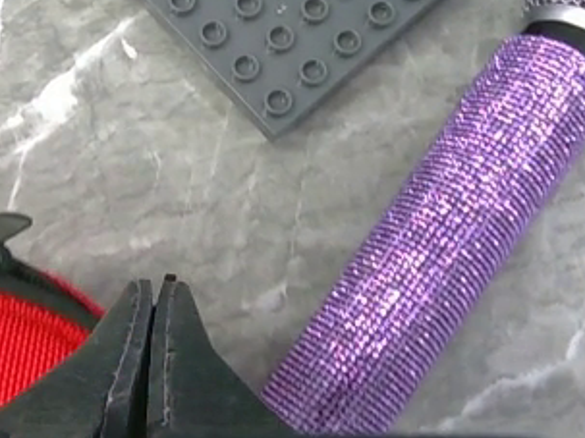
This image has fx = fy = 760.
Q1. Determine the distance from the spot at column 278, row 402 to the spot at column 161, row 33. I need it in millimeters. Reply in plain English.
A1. Looks like 138 mm.

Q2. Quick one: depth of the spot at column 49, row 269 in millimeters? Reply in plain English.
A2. It's about 252 mm away.

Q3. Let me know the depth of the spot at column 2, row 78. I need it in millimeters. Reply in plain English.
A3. It's roughly 261 mm from the lens.

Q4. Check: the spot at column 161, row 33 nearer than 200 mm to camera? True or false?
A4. false

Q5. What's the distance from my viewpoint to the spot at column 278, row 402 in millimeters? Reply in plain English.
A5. Roughly 229 mm from the viewpoint.

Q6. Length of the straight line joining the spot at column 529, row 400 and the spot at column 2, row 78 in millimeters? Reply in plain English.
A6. Best guess: 216 mm.

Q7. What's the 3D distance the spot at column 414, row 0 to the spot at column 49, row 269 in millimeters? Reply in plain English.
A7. Looks like 156 mm.

